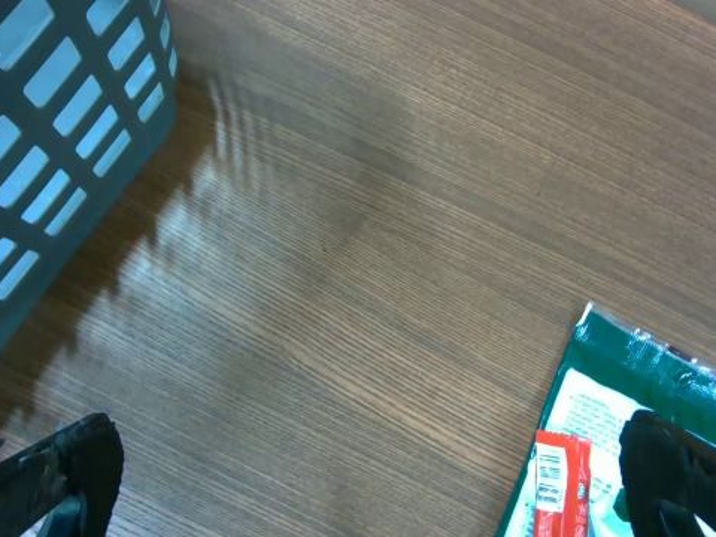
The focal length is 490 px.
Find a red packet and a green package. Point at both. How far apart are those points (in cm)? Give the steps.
Red packet: at (563, 475), depth ≈ 27.3 cm
Green package: at (627, 373), depth ≈ 29.3 cm
Offset in the image plane ≈ 7.1 cm
Depth offset = 29.3 − 27.3 = 2.0 cm
Straight-line distance = √(offset in the image plane² + depth offset²) = √(7.1² + 2.0²) = 7.4 cm
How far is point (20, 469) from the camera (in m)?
0.07
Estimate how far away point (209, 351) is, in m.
0.28
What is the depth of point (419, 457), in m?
0.27
